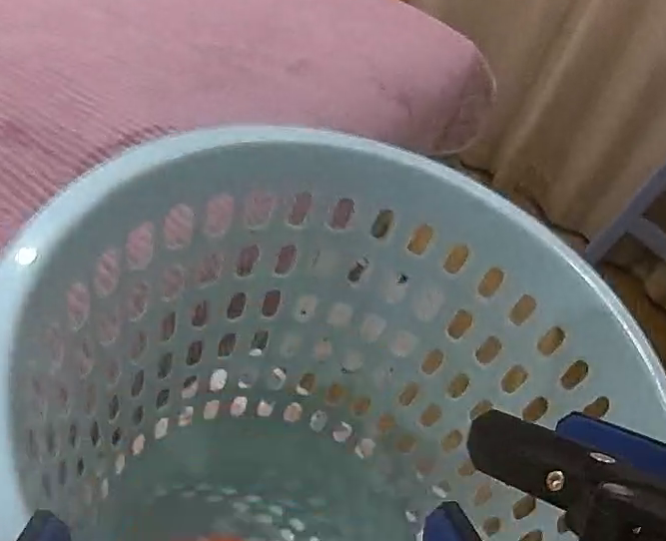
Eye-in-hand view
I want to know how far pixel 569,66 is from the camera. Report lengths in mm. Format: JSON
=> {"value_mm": 1440}
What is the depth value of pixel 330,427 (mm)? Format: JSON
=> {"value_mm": 368}
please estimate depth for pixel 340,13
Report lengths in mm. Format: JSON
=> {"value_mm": 922}
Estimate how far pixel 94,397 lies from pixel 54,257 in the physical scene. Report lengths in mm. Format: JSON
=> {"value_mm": 76}
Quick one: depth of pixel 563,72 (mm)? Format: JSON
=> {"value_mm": 1454}
